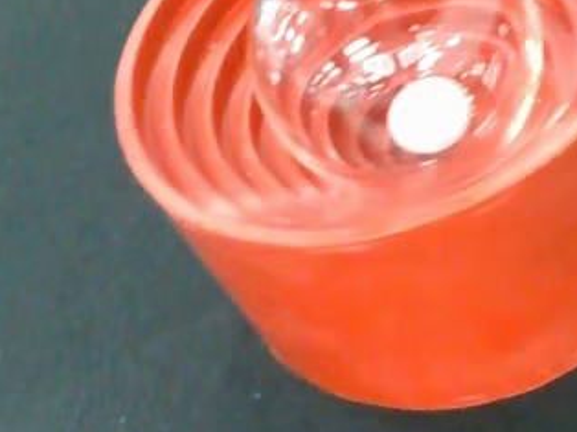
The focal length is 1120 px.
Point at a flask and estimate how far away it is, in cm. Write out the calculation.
Pixel: (394, 48)
Edge pixels: (251, 23), (540, 13)
Size in pixels = √((540 - 251)² + (23 - 13)²) = 289 px
True size ≈ 4.4 cm
Depth = focal length · true size / size in pixels = 1120 · 4.4 / 289 = 17.1 cm
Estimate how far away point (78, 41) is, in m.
0.286
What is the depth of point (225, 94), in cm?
19.2
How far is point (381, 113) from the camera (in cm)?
16.8
